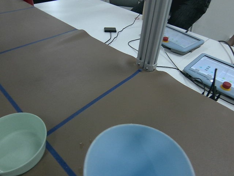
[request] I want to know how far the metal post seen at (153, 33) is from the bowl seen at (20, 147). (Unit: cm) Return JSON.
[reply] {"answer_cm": 40.9}
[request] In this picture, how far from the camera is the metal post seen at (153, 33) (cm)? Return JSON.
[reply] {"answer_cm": 46.0}
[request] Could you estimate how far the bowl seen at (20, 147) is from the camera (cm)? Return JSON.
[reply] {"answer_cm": 31.5}
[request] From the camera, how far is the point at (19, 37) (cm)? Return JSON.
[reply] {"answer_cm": 61.1}
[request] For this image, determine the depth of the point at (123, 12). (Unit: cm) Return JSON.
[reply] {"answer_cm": 100.7}
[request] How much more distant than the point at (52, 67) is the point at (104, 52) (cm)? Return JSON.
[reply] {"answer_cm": 7.7}
